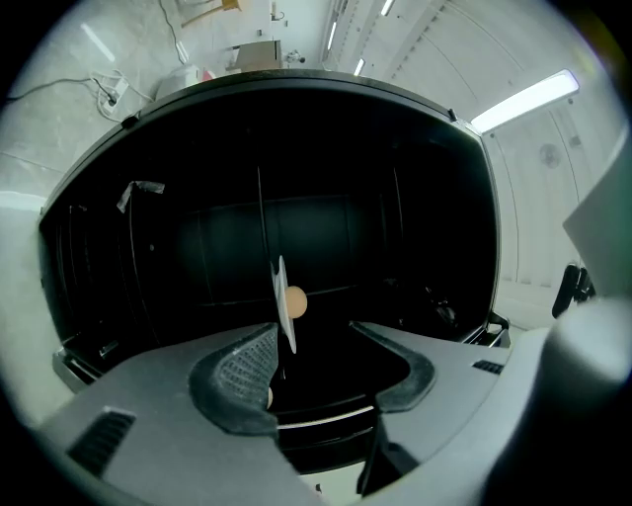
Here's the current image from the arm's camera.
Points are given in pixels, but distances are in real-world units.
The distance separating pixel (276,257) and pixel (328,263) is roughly 13.8 cm.
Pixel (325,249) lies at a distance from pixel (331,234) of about 4.3 cm.
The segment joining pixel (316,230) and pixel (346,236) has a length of 8.4 cm.
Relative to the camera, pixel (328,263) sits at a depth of 39.3 cm.
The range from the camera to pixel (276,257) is 36.7 cm.
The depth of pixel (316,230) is 38.4 cm.
